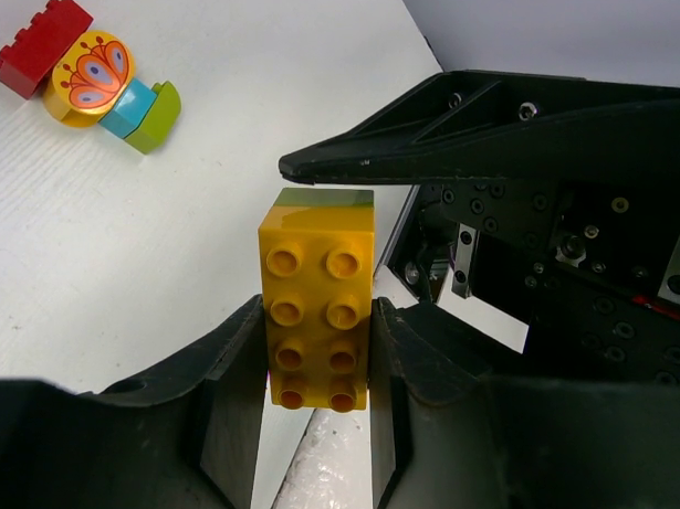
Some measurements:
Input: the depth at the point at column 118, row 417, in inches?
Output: 1.7 inches
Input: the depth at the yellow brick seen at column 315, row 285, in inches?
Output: 4.7 inches
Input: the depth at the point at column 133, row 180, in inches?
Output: 12.7 inches
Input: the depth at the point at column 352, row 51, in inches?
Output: 20.3 inches
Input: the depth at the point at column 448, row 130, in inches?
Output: 5.4 inches
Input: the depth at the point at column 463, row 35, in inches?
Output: 26.1 inches
